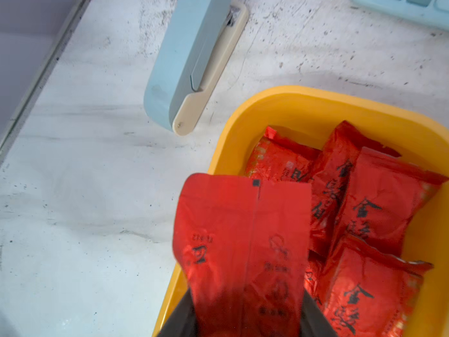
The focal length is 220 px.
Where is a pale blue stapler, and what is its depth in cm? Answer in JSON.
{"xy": [209, 18], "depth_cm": 19.5}
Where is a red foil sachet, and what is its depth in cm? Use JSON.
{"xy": [390, 188], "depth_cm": 14.6}
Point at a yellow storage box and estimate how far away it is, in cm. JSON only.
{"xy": [304, 112], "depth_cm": 17.3}
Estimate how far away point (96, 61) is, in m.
0.29
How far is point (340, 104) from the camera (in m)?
0.15
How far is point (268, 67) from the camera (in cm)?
23.3
